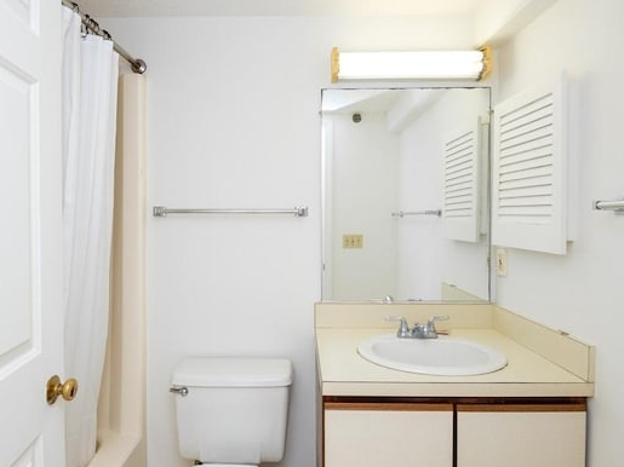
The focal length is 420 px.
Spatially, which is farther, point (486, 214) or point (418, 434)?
point (486, 214)

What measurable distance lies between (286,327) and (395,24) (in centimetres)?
145

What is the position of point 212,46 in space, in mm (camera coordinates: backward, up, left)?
(-1858, 848, 452)

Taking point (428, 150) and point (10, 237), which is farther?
point (428, 150)

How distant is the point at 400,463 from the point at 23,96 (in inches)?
56.2

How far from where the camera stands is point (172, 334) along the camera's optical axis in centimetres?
190

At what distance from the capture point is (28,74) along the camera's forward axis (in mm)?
847

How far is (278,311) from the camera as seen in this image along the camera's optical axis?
1.93m

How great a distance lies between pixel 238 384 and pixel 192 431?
274mm

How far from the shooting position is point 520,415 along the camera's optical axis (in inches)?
53.5

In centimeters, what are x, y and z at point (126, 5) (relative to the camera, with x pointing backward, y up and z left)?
(-172, 97, 79)

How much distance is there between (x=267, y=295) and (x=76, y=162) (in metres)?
0.97

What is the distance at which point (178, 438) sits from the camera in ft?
5.68

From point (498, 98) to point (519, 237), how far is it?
0.72 metres

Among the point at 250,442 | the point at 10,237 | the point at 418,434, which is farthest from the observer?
the point at 250,442

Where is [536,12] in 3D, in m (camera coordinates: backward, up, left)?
(-1.55, 0.79, -0.80)

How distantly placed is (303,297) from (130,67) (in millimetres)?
1308

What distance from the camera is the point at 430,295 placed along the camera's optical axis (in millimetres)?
1955

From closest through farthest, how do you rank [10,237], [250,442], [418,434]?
[10,237] → [418,434] → [250,442]

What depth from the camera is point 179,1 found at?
1.71 meters

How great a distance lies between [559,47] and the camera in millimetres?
1461

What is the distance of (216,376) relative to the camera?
5.54 ft

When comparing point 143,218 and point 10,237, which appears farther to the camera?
point 143,218
